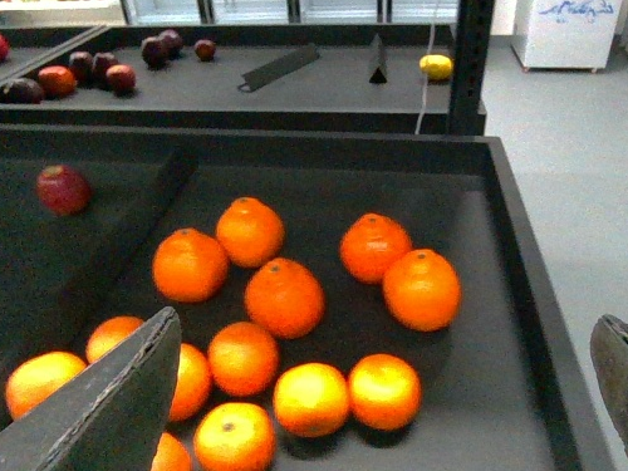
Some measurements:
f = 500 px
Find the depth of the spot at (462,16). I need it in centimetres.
About 84.2 cm.
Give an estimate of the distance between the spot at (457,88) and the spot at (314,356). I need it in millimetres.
About 603 mm.
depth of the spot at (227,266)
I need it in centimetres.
About 70.8 cm.
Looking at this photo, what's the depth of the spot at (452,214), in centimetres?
About 82.0 cm.
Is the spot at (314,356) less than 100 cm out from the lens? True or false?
True.
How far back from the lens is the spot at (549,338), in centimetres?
About 51.8 cm.
